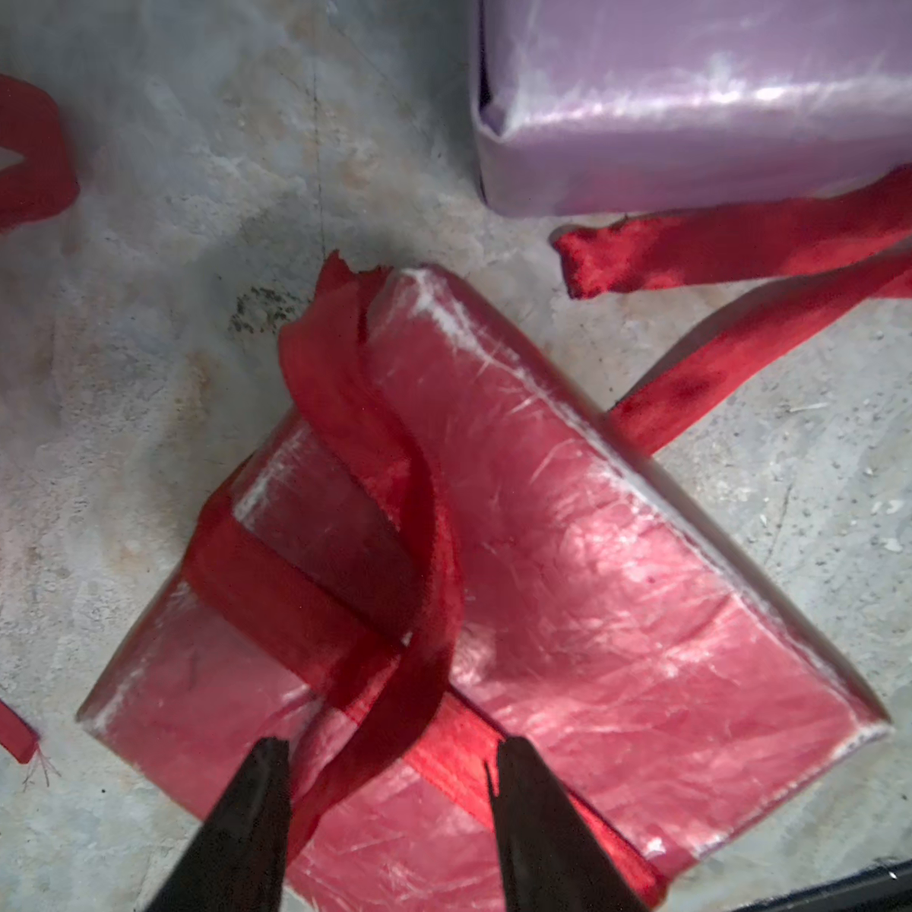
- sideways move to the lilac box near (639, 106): right by 4.0 cm
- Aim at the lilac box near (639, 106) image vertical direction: up
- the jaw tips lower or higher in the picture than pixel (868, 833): higher
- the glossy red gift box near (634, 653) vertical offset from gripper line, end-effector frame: up by 0.7 cm
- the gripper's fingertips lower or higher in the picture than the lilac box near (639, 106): lower
